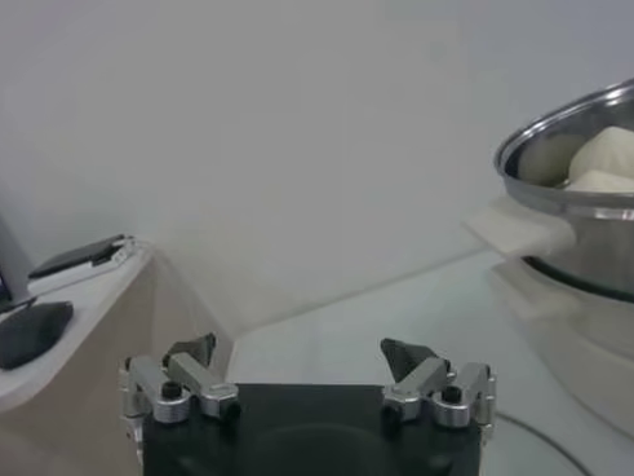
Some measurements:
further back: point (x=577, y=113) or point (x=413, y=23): Point (x=413, y=23).
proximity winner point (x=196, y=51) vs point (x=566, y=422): Point (x=566, y=422).
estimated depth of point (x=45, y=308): 0.436 m.
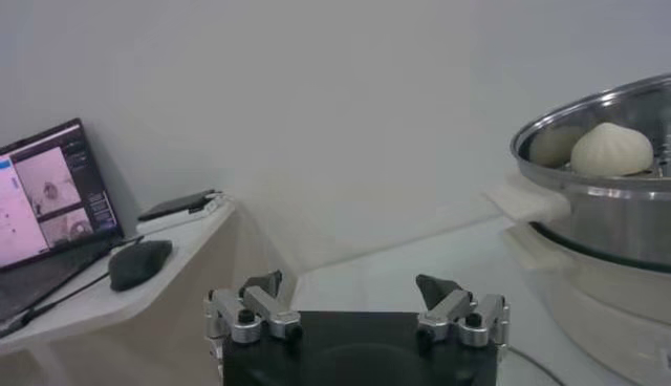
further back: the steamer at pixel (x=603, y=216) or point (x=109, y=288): Point (x=109, y=288).
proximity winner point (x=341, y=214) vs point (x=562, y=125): Point (x=562, y=125).
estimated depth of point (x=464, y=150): 0.635 m.
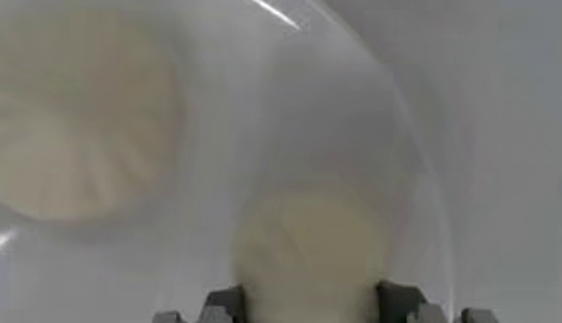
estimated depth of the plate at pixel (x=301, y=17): 0.226 m.
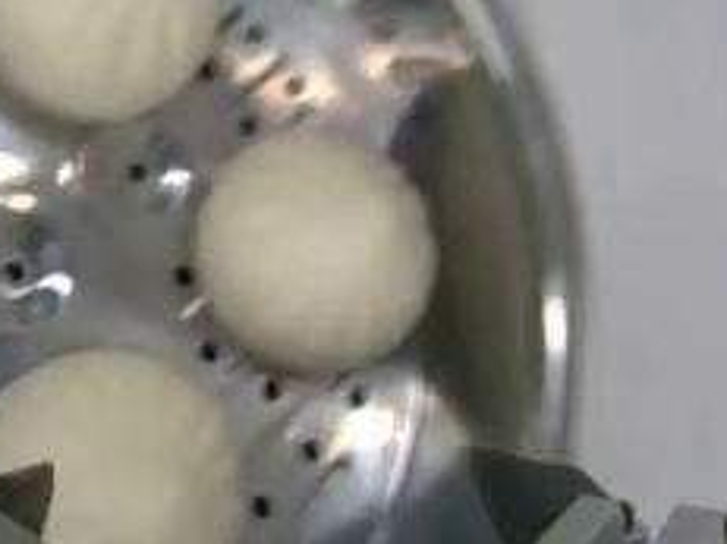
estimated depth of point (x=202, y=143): 0.329 m.
